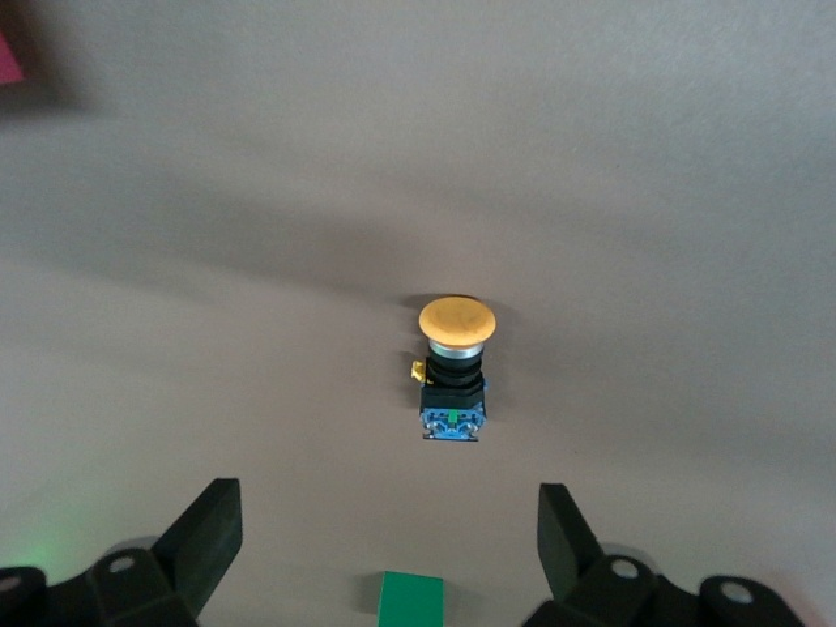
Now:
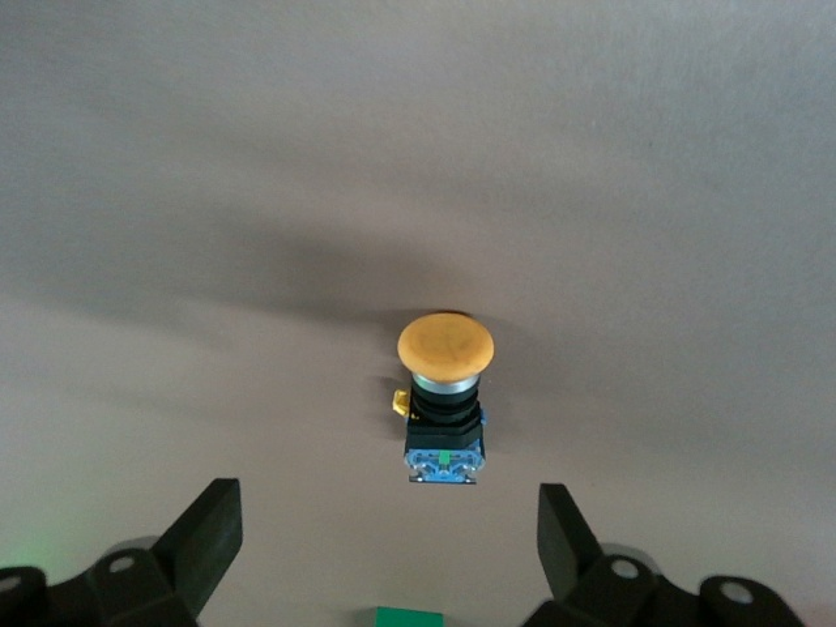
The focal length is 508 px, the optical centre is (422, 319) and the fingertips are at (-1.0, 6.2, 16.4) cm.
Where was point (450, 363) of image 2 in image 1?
[461, 332]
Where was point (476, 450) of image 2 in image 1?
[479, 410]
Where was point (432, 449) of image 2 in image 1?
[443, 408]
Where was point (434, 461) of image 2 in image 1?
[444, 420]
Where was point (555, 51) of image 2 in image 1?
[545, 95]
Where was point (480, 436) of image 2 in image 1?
[482, 400]
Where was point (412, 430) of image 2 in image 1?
[427, 391]
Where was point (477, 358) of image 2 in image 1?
[483, 329]
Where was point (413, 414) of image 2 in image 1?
[428, 379]
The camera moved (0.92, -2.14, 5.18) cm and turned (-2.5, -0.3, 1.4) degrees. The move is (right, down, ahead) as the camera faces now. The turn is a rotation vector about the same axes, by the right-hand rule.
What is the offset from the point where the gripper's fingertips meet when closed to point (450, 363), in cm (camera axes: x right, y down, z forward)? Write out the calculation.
Same point in image 1: (461, 332)
Lens distortion: small
Without the rotation = (461, 332) rotated by (2.5, 0.3, -1.4) degrees = (464, 309)
Disparity in y = 309 - 363 = -54 px
Pixels from centre = 309 - 319 = -10 px
Depth = (focal length · move down - pixels from centre · move ahead) / disparity = (508 · (-2.14) - (-10) · 5.18) / (-54) = (-1087.12 - (-51.8)) / (-54) = -1035.32 / (-54) = 19.2 cm
Right of the camera = (x - centre x) · depth / focal length = (450 - 422) · 19.2 / 508 = 1.1 cm
Down from the camera = (y - centre y) · depth / focal length = (363 - 319) · 19.2 / 508 = 1.7 cm
Offset = (right, down, depth) - fingertips = (1.1, 1.7, 19.2) - (-1.0, 6.2, 16.4) = (2.1, -4.5, 2.8) cm
Would closing now pinch that exact spot? no
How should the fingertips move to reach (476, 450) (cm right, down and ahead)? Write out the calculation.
Same point in image 1: (479, 410)
Lens distortion: small
Without the rotation = (479, 410) rotated by (2.5, 0.3, -1.4) degrees = (483, 386)
Disparity in y = 386 - 450 = -64 px
Pixels from centre = 386 - 319 = 67 px
Depth = (focal length · move down - pixels from centre · move ahead) / disparity = (508 · (-2.14) - 67 · 5.18) / (-64) = (-1087.12 - 347.06) / (-64) = -1434.18 / (-64) = 22.4 cm
Right of the camera = (x - centre x) · depth / focal length = (476 - 422) · 22.4 / 508 = 2.4 cm
Down from the camera = (y - centre y) · depth / focal length = (450 - 319) · 22.4 / 508 = 5.8 cm
Offset = (right, down, depth) - fingertips = (2.4, 5.8, 22.4) - (-1.0, 6.2, 16.4) = (3.4, -0.4, 6.0) cm
Would closing now pinch that exact spot? no
